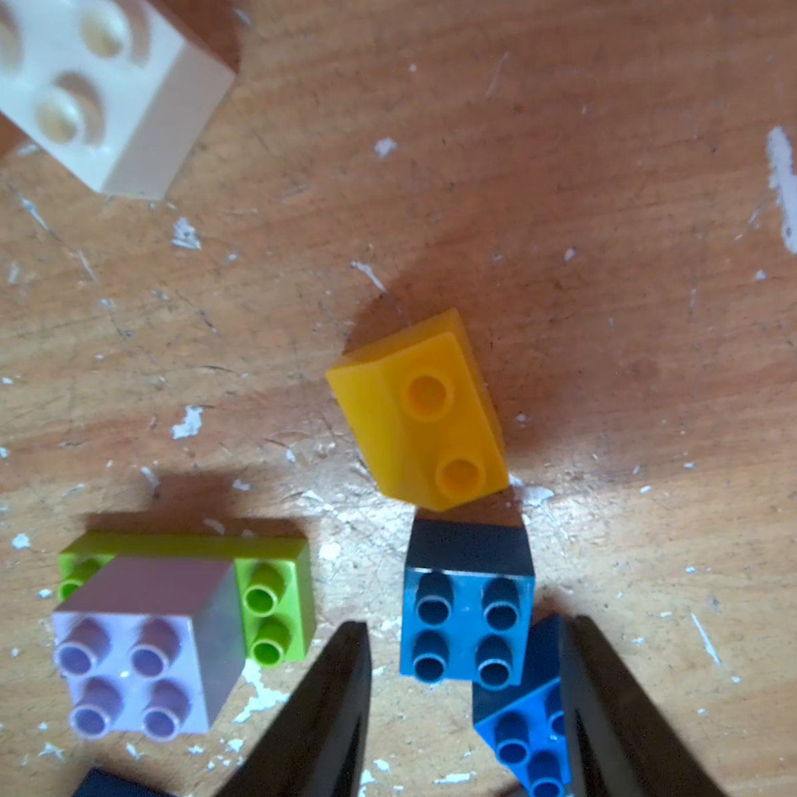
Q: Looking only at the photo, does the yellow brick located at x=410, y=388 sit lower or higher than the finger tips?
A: higher
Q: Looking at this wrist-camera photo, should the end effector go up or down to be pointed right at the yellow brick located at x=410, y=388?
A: up
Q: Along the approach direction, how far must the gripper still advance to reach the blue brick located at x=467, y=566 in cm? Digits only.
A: 1.6
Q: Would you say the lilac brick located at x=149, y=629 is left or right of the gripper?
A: left
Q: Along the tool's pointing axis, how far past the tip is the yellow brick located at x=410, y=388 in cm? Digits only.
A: 1.1
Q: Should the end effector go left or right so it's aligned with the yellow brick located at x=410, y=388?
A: left
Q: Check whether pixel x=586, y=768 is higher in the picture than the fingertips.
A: no
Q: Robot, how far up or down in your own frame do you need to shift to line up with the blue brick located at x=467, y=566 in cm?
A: up 0.4
